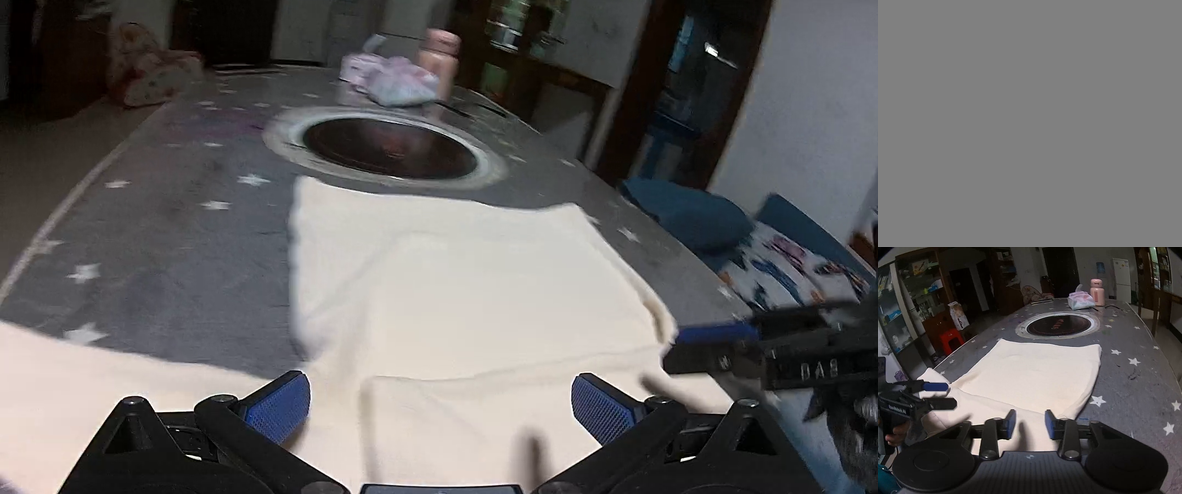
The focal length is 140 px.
the pink bottle @ (1097, 293) vs the round black hob @ (1058, 326) farther: pink bottle
point (1097, 406) depth estimate (cm): 19.0
closer to camera (the red stool @ (951, 340) vs point (1001, 302)): red stool @ (951, 340)
camera range gap point (992, 286) over the grey star-patterned table @ (1134, 384) (cm): 305.2
